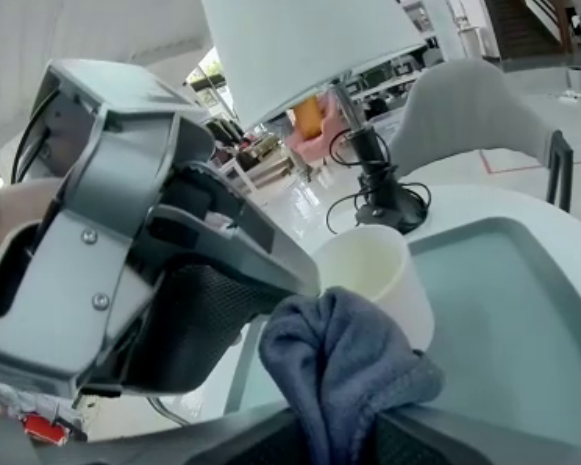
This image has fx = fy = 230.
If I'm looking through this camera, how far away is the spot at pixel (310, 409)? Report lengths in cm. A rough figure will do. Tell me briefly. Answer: Looks like 8 centimetres.
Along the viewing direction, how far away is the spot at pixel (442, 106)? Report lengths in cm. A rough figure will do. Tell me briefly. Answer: It's about 57 centimetres away.
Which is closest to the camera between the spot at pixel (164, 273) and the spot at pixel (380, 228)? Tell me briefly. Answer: Should be the spot at pixel (164, 273).
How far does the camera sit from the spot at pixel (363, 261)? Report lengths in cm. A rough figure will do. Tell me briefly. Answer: I'd estimate 17 centimetres.
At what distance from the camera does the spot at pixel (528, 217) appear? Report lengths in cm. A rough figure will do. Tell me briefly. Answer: About 18 centimetres.
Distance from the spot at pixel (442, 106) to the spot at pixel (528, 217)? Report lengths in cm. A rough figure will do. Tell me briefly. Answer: Around 55 centimetres.
